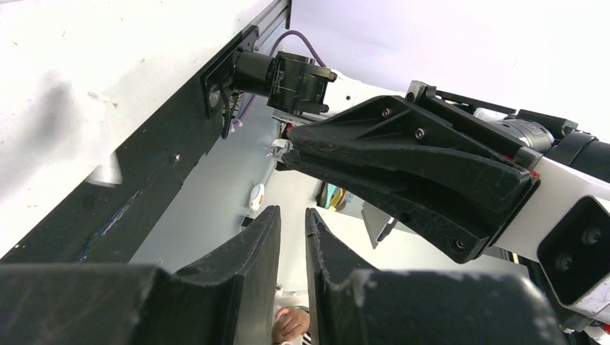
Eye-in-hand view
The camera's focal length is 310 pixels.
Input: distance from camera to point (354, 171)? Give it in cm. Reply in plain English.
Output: I'd say 18.8 cm.
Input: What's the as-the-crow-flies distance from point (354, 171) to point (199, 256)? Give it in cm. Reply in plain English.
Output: I get 48.0 cm.
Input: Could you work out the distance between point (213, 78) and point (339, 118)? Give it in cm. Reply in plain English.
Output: My estimate is 28.1 cm.
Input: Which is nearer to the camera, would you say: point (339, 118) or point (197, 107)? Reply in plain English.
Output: Point (339, 118) is closer.
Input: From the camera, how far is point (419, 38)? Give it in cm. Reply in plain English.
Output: Roughly 67.3 cm.
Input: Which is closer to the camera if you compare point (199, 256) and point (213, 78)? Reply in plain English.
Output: I'd say point (213, 78).
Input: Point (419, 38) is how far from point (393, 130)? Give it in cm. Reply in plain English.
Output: Estimated: 58.9 cm.
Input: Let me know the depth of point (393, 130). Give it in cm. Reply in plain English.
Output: I'd say 18.9 cm.
